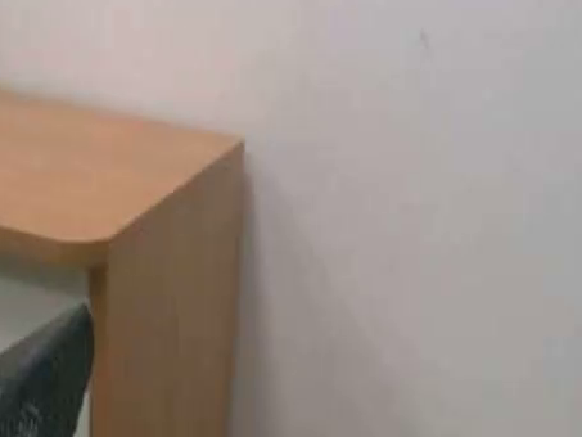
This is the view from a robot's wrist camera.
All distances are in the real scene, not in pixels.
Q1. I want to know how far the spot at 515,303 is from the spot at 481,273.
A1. roughly 1.9 inches

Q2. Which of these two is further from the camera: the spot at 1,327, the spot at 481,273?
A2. the spot at 481,273

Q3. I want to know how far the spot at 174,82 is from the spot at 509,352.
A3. roughly 17.2 inches

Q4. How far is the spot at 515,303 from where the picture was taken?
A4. roughly 26.9 inches

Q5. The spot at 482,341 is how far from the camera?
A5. roughly 27.5 inches

